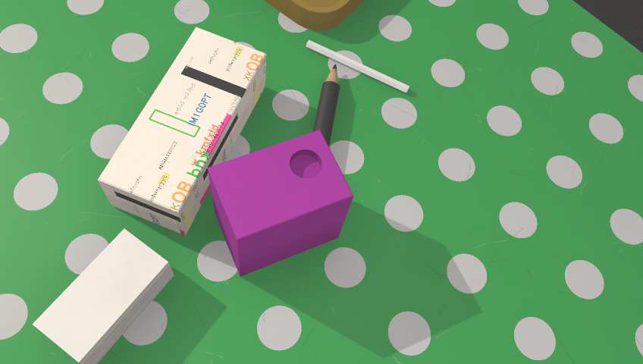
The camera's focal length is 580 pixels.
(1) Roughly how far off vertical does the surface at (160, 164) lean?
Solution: 90 degrees
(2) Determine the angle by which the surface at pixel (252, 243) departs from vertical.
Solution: 0 degrees
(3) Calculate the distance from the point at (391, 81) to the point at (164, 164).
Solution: 18.0 cm
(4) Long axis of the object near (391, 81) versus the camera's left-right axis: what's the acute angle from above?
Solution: 26 degrees
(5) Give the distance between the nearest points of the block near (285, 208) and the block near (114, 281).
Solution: 3.6 cm
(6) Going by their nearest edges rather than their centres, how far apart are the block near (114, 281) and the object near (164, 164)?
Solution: 1.7 cm
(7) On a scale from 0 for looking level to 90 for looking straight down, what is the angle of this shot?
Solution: 64 degrees
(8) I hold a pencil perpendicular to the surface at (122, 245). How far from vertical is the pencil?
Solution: 0 degrees
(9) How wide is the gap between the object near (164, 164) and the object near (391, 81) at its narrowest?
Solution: 4.7 cm
